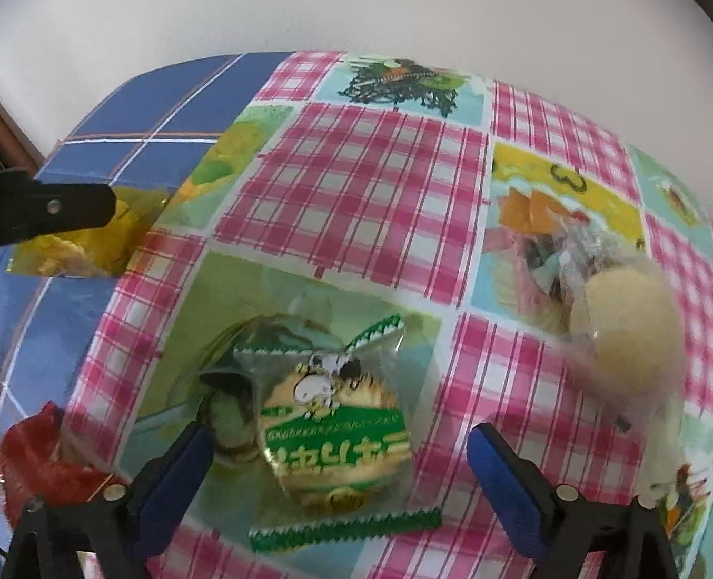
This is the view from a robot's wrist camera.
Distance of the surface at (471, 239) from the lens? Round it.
The surface at (471, 239) has a depth from the camera of 6 in.
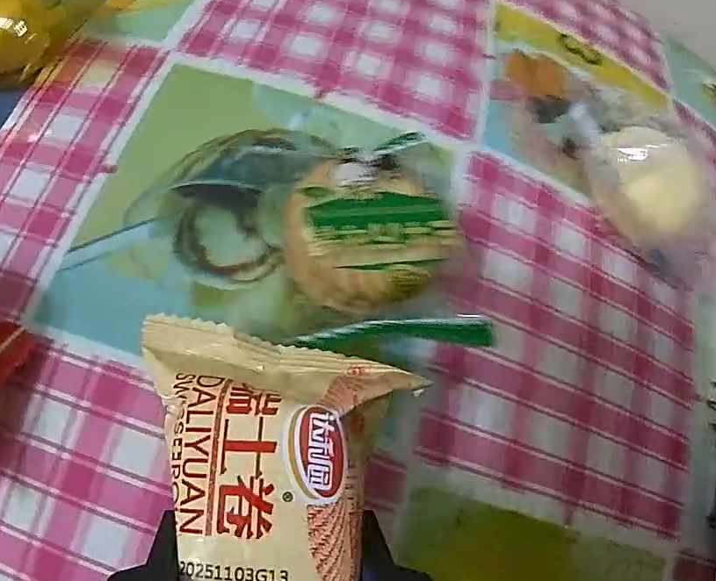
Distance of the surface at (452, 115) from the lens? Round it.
The surface at (452, 115) has a depth from the camera of 8 in.
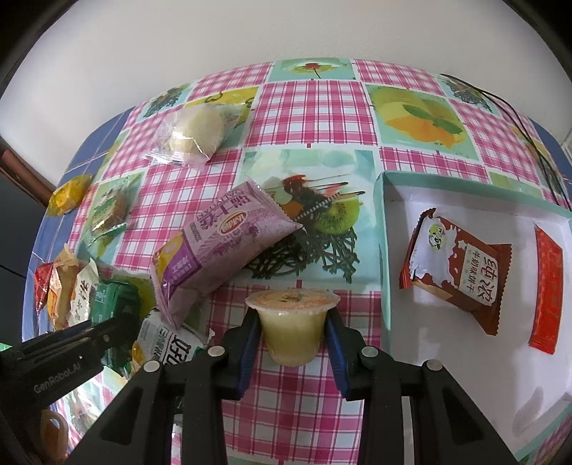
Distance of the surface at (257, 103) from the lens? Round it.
The surface at (257, 103) has a depth from the camera of 8 in.
